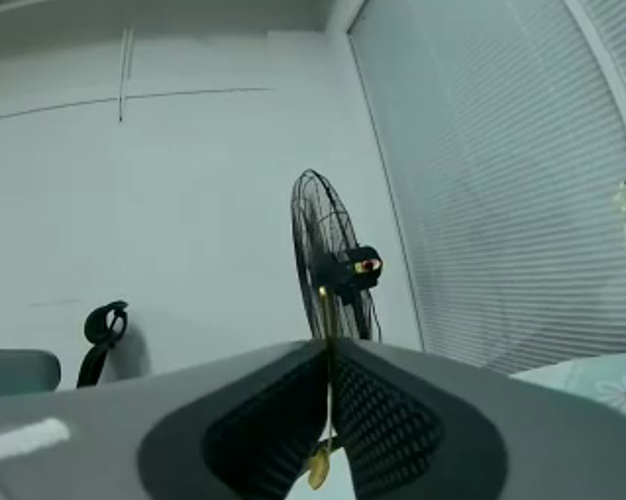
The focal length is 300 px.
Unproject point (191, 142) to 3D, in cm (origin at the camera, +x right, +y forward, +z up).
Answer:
(-68.1, 150.4, 57.5)

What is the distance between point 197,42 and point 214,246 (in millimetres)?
1316

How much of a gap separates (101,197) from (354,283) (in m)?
1.339

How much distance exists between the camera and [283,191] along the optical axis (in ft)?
5.267

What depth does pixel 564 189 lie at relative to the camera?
0.647 meters

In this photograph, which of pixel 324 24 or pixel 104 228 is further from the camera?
pixel 324 24

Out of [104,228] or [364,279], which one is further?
[104,228]

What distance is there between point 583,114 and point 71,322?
7.095 ft

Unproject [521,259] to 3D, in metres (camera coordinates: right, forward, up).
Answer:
(0.666, 0.843, -0.054)

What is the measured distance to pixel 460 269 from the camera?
113.5 centimetres

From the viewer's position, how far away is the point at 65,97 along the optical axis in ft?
4.311

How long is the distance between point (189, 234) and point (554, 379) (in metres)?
1.534

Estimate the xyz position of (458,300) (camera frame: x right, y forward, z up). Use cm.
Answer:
(60.4, 118.2, -23.0)

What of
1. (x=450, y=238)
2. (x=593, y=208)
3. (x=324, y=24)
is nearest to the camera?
(x=593, y=208)

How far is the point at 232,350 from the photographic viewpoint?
1496mm

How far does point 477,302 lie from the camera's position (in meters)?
1.069

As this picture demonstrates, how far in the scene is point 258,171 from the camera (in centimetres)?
158.1

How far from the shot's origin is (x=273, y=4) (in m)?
1.704

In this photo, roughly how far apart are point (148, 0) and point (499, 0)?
7.110 ft

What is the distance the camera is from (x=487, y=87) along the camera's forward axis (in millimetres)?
784

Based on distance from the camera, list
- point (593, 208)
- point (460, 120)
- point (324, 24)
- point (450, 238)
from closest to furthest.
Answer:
point (593, 208), point (460, 120), point (450, 238), point (324, 24)

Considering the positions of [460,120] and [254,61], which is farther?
[254,61]

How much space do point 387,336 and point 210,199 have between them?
1144mm
